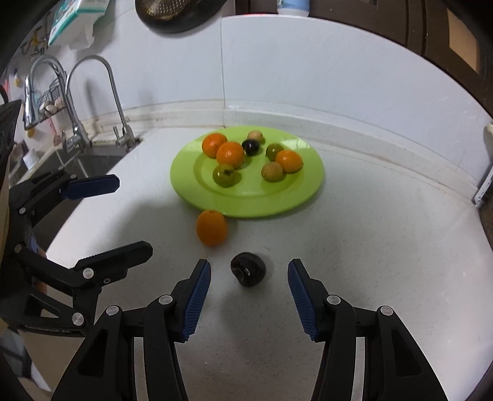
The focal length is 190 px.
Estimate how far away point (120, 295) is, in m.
0.15
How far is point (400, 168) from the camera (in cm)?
29.2
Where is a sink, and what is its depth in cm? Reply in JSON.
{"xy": [92, 160], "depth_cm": 37.0}
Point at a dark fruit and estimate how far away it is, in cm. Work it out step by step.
Pixel: (248, 269)
Opposite edges: (236, 277), (262, 259)
Span in the image = √((262 − 236)² + (277 − 259)²) = 32 px
True span ≈ 2.7 cm
Depth = focal length × true span ÷ span in the image = 190 × 2.7 ÷ 32 = 16.0 cm
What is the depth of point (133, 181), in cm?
26.4
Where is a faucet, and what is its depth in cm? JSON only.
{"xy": [115, 92], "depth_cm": 26.4}
